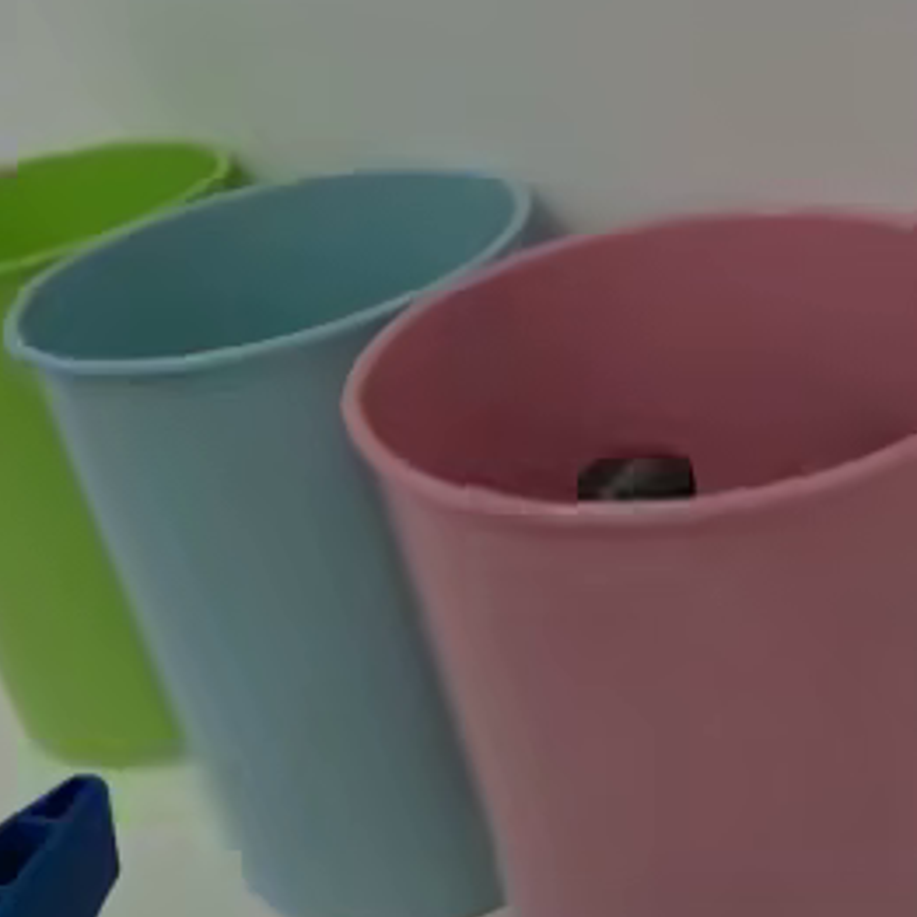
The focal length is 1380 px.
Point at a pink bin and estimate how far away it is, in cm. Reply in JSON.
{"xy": [757, 754], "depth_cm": 29.0}
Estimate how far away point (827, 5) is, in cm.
36.8
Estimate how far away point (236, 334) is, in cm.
48.2
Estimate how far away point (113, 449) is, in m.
0.382
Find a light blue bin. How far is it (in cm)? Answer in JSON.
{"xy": [285, 544], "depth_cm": 38.5}
